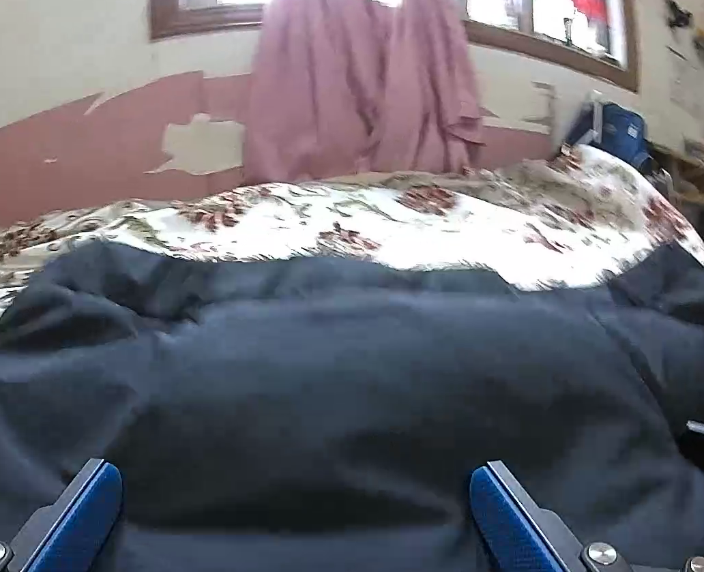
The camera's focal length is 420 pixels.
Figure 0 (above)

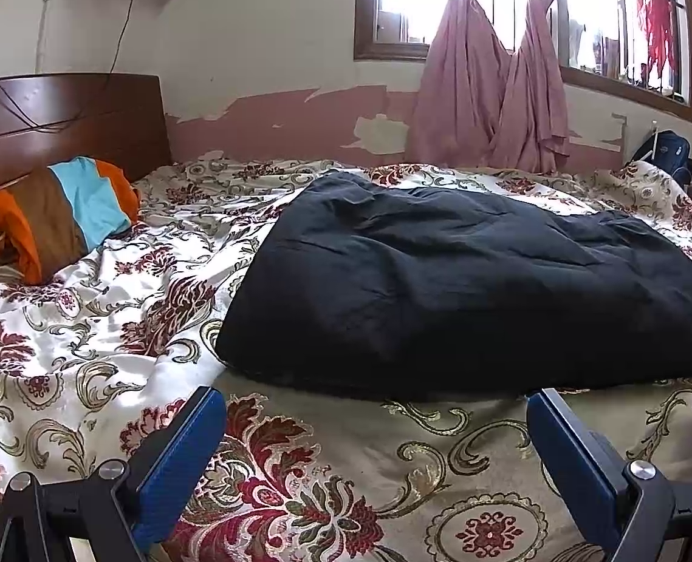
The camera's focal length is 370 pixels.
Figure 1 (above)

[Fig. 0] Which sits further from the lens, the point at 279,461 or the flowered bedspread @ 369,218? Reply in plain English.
My answer is the flowered bedspread @ 369,218.
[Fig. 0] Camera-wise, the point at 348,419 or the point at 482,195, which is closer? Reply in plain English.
The point at 348,419 is in front.
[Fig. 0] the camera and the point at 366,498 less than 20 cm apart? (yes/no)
Yes.
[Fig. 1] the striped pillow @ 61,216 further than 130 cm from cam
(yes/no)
No.
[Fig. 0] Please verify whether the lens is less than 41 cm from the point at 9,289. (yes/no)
No.
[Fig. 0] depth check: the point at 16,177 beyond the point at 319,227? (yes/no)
Yes.
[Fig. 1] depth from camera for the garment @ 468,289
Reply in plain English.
28.3 cm.
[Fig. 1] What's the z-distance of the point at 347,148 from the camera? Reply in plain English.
About 147.9 cm.
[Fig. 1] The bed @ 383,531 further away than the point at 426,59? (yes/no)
No.
